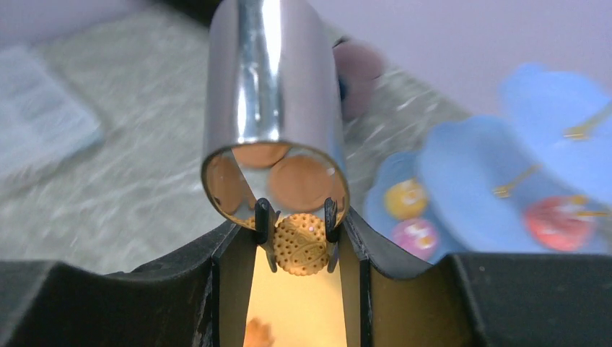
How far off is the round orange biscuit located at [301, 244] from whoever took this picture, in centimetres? 12.8cm
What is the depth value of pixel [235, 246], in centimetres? 10.8cm
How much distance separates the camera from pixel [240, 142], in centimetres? 7.8cm
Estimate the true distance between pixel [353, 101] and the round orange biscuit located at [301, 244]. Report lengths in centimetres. 39.1cm
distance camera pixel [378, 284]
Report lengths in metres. 0.065m
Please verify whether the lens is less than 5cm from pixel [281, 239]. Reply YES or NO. NO
